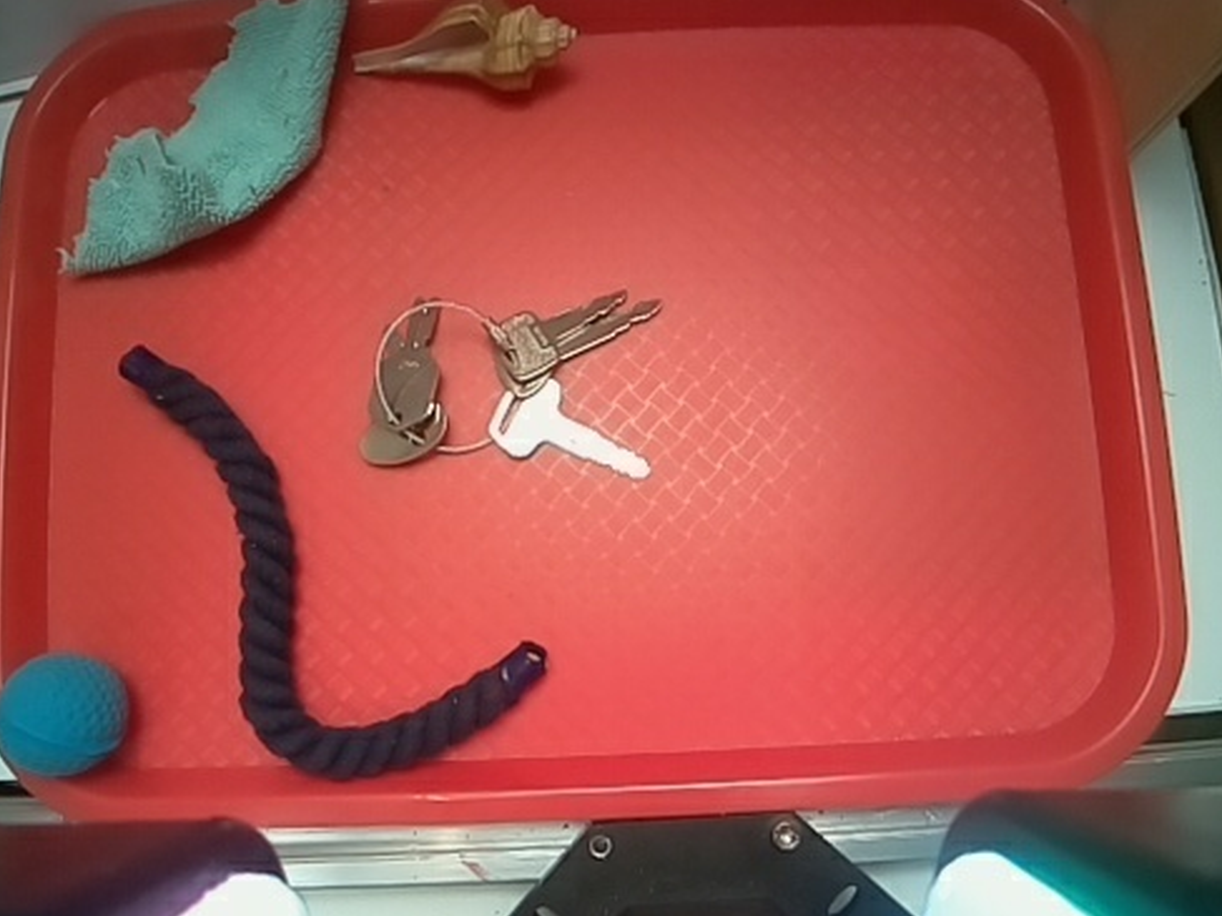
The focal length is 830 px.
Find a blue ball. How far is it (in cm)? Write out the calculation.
Location: (63, 711)
Opposite edges: (61, 653), (61, 776)
Apparent size = 776 - 653 = 123 px
Real size ≈ 3.9 cm
Distance from the camera = focal length × real size / apparent size = 830 × 3.9 / 123 = 26.3 cm
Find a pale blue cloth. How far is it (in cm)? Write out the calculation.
Location: (204, 134)
Opposite edges: (93, 271), (345, 19)
Apparent size = √((345 - 93)² + (271 - 19)²) = 356 px
Real size ≈ 12.4 cm
Distance from the camera = focal length × real size / apparent size = 830 × 12.4 / 356 = 28.9 cm
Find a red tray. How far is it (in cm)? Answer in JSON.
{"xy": [932, 259], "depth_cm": 28.3}
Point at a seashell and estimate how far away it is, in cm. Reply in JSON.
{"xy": [475, 48], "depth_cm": 27.9}
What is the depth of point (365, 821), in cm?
26.4
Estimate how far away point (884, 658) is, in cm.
27.4
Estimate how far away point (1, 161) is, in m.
0.297
